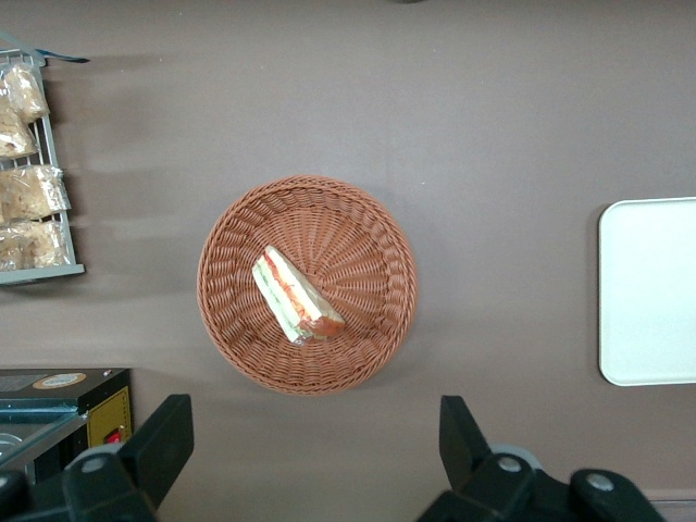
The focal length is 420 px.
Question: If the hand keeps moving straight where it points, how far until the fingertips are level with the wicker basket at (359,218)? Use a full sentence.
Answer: The axial distance from the jaws to the wicker basket at (359,218) is 42.9 cm.

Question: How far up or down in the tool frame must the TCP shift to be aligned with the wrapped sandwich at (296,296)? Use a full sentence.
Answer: In the tool frame, the vertical correction needed to align with the wrapped sandwich at (296,296) is 4.2 cm down.

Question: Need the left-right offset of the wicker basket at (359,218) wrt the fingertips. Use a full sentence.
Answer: To line the gripper up with the wicker basket at (359,218), it needs to move 2.6 cm right.

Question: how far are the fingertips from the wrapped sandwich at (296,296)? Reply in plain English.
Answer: Straight-line range from the fingertips to the wrapped sandwich at (296,296): 35.5 cm.

